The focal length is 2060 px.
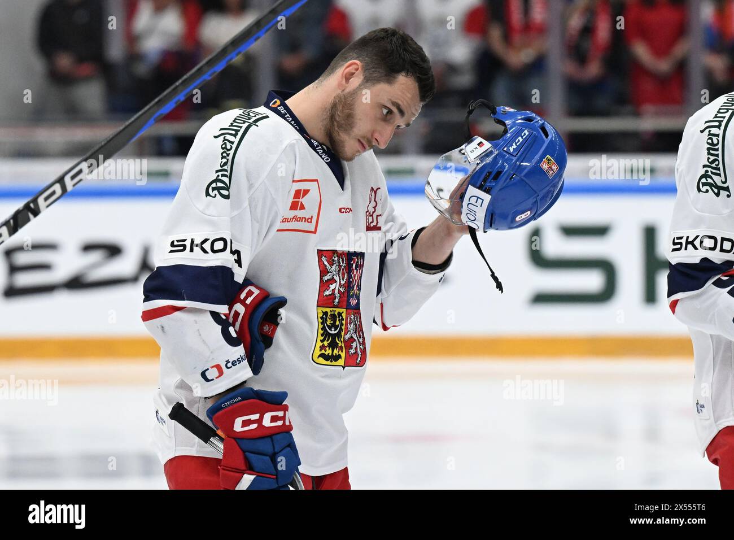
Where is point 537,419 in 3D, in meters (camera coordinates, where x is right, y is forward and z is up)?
(0.80, 9.70, -0.70)

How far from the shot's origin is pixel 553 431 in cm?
920

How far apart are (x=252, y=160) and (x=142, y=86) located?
10.1m

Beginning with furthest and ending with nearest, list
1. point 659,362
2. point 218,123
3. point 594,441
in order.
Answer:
point 659,362
point 594,441
point 218,123

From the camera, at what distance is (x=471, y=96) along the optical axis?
13578 millimetres

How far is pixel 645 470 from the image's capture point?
797 cm

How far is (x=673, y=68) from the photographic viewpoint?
13.5 m

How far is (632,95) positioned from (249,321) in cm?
1046

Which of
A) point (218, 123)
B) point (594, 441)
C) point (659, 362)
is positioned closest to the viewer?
point (218, 123)

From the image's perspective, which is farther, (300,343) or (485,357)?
(485,357)

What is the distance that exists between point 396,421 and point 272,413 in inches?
242

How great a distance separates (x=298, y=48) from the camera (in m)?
13.4

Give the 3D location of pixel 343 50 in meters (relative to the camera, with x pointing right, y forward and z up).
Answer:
(-0.05, 4.08, 0.43)

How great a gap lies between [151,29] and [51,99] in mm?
822

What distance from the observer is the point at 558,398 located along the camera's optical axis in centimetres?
1042

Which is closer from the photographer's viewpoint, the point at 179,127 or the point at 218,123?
the point at 218,123

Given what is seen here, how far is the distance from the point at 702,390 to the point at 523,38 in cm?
942

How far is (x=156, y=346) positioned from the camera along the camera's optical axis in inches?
482

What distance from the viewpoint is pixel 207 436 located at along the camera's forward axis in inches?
147

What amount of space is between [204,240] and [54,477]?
4.51m

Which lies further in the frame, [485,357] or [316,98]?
[485,357]

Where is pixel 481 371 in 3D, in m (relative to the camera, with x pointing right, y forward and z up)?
(0.64, 11.55, -0.57)

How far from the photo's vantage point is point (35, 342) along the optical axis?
1195 centimetres
